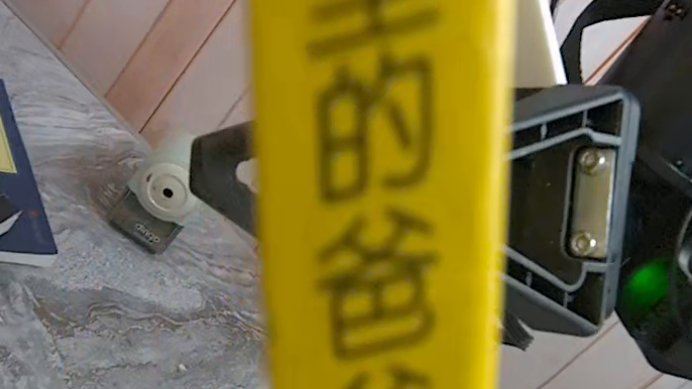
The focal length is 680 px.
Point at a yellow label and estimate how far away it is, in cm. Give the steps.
Location: (421, 180)
Endpoints: (260, 233), (503, 233)
Size in pixels = 503 - 260 = 243 px
Actual size ~ 1.7 cm
Depth = focal length * actual size / size in pixels = 680 * 1.7 / 243 = 4.8 cm
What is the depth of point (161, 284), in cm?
57.4
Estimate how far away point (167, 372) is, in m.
0.515
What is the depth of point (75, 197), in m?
0.569
